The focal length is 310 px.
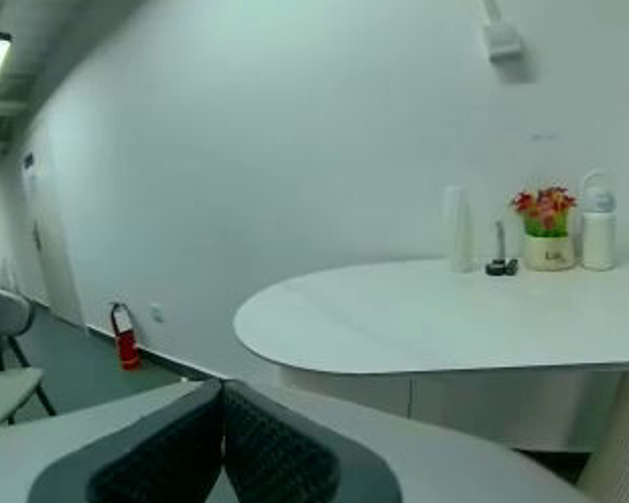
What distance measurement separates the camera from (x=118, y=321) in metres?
1.590

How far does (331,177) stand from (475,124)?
17.51 inches

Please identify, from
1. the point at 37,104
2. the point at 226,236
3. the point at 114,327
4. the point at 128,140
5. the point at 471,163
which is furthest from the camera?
the point at 37,104

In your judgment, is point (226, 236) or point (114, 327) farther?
point (114, 327)

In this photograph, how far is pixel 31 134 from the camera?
2077 millimetres

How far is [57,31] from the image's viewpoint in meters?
1.475

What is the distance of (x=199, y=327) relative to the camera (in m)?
1.443

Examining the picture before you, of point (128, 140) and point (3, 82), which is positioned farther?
point (3, 82)

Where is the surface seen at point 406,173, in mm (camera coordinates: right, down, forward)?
(272, -221, 893)

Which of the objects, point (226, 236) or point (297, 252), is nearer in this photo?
point (297, 252)

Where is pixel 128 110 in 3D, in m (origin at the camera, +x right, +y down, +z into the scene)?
(-0.966, -0.778, 1.346)

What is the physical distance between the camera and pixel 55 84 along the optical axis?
5.513ft

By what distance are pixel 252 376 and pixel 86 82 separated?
6.894ft

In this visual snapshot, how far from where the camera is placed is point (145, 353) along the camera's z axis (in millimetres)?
1752

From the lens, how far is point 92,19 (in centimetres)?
133.9

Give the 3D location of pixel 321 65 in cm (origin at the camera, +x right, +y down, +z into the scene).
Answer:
(4.7, -59.2, 90.9)

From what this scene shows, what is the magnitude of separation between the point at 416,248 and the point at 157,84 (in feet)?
4.387

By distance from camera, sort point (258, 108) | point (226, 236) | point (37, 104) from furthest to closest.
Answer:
point (37, 104) → point (226, 236) → point (258, 108)

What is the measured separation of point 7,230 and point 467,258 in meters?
5.491

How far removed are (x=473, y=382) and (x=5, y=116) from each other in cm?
443.6

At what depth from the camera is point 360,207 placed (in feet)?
3.194

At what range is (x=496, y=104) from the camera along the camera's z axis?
0.747 metres

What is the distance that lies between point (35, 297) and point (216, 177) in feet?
12.271
